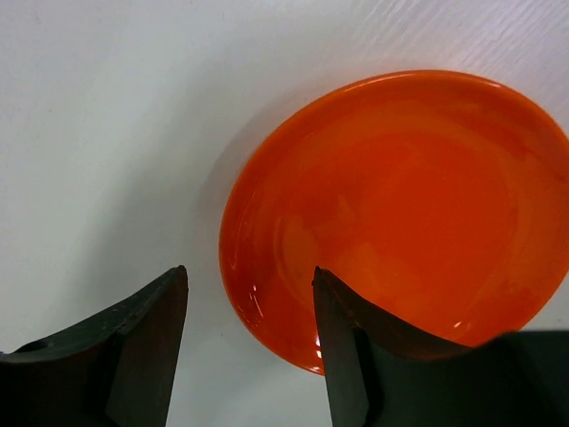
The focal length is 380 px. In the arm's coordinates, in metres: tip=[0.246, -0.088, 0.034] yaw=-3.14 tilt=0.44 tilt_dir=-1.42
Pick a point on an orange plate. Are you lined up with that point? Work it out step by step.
Orange plate: pixel (417, 182)
Where the gripper would land: (254, 250)
Gap right in the image ≈ 0.068 m
Gap up in the image ≈ 0.032 m
Image right, in the arm's axes = (cos(yaw), sin(yaw)) = (cos(-3.14), sin(-3.14)) = (-1.000, -0.002)
Image up, in the arm's axes = (-sin(yaw), cos(yaw)) = (0.002, -1.000)
Move = gap right × image right + gap up × image up = 0.068 × (-1.000, -0.002) + 0.032 × (0.002, -1.000) = (-0.068, -0.032) m
New position = tip + move = (0.246, -0.088) + (-0.068, -0.032) = (0.178, -0.120) m
Distance to move = √((-0.068)² + (-0.032)²) = 0.075 m
Lined up (within 0.02 m)? 0.075 ≥ 0.02, so no
